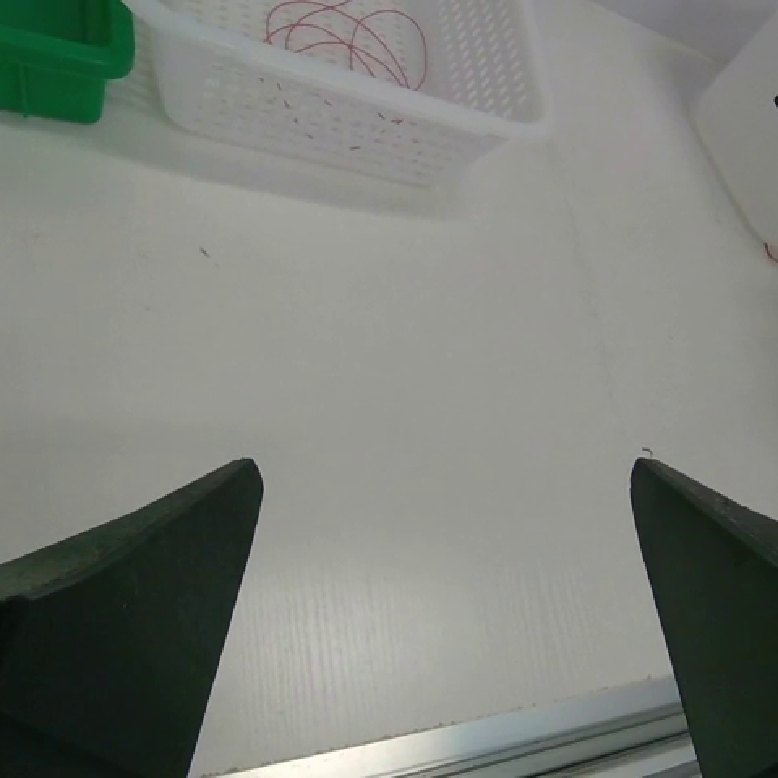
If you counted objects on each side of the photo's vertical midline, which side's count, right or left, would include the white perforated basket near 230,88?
Left
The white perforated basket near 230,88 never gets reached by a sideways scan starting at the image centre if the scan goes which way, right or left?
Right
